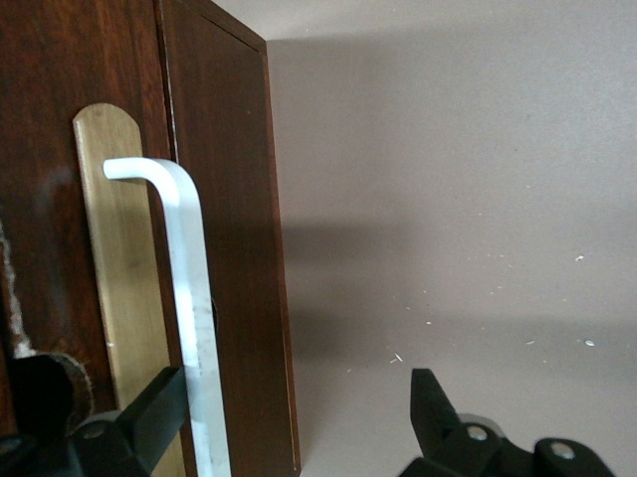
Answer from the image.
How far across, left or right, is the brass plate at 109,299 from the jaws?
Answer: 6.8 cm left
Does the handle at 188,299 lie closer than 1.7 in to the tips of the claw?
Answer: No
